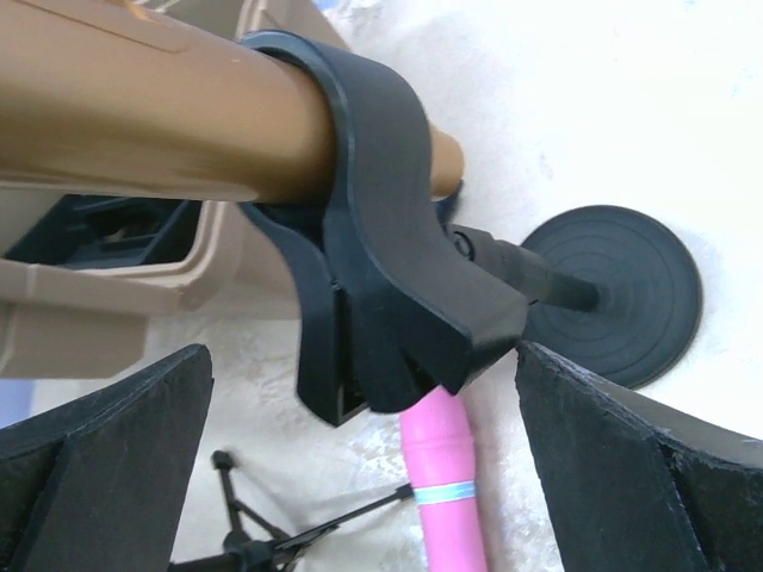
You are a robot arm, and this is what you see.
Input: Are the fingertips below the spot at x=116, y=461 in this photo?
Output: No.
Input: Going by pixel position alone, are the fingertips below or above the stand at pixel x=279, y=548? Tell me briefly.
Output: The fingertips appear above the stand at pixel x=279, y=548 in the picture.
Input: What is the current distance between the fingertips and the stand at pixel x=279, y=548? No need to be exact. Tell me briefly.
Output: Distance is 24 cm.
